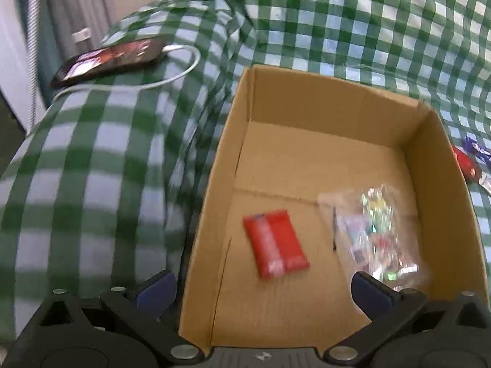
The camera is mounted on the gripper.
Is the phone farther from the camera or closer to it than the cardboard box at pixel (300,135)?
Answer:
Closer
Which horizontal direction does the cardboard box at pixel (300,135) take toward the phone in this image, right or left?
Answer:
Left
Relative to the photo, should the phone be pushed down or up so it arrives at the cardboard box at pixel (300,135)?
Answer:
Down
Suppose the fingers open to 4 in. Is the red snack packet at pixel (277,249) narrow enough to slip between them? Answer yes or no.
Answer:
Yes
